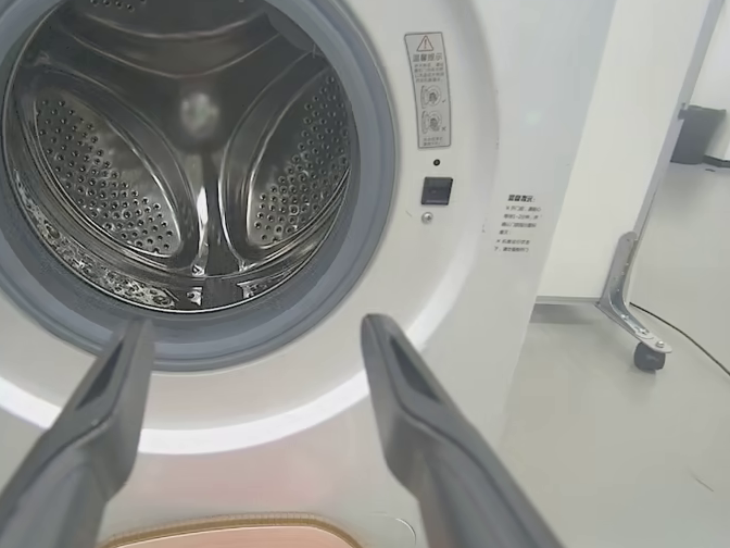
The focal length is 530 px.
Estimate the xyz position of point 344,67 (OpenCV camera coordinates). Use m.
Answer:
(-0.014, -0.142, 0.372)

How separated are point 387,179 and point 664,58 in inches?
35.09

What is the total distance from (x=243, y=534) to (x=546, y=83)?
0.46 m

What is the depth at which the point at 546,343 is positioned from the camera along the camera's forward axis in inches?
47.15

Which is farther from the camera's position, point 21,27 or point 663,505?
point 663,505

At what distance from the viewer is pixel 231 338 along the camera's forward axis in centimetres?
44.7

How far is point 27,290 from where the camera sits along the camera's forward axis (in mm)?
380

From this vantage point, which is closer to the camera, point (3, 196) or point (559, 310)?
point (3, 196)

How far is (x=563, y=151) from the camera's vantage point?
0.43 meters

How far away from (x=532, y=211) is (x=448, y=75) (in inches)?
4.90

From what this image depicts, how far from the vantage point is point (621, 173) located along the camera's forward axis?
117.6cm

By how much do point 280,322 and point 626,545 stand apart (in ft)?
1.96

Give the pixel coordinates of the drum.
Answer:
[199, 113]

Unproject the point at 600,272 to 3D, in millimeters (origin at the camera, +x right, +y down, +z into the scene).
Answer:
(491, -2, 1256)

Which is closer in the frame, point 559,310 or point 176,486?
point 176,486

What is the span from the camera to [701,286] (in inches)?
60.83

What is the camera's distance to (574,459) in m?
0.89

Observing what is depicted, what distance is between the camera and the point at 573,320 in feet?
4.26
